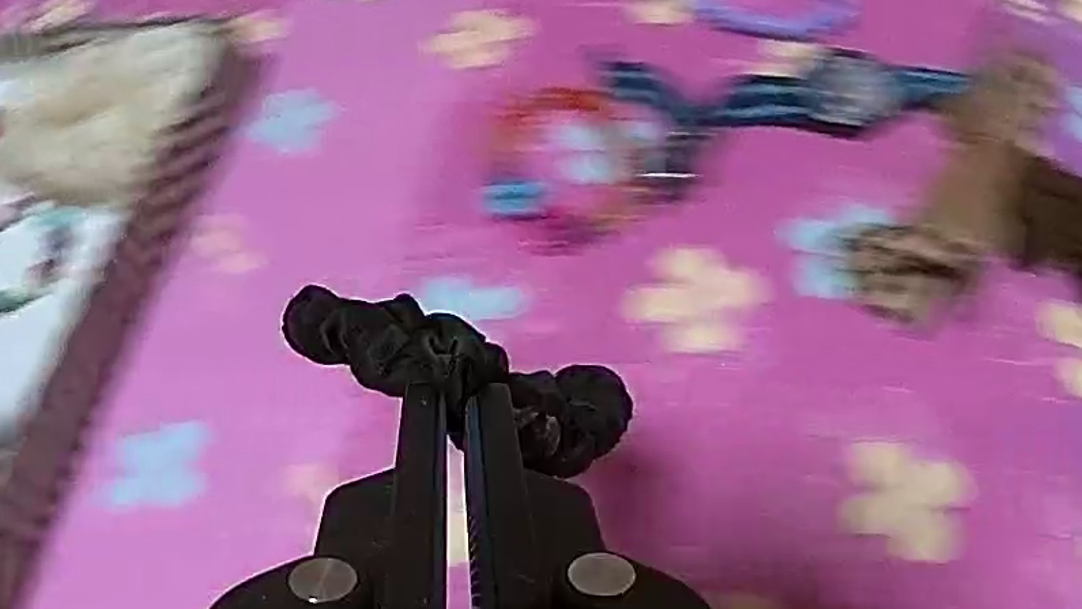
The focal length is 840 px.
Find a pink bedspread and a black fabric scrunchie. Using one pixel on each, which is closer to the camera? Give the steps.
Pink bedspread: pixel (1035, 476), depth ≈ 20.3 cm
Black fabric scrunchie: pixel (573, 413), depth ≈ 14.2 cm
Depths: 14.2 < 20.3
Closer to the camera: black fabric scrunchie
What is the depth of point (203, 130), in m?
0.362
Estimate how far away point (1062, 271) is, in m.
0.241
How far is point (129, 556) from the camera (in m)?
0.260
